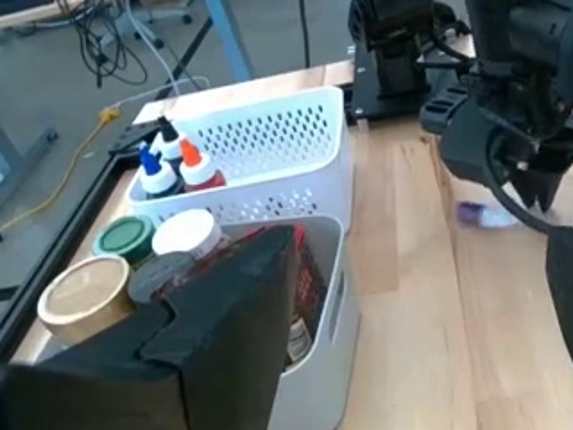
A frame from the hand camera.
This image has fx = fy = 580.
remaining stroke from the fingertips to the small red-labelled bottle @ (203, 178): 14.3in
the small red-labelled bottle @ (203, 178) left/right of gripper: left
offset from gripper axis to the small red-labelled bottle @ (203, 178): left 6.2in, down 5.2in
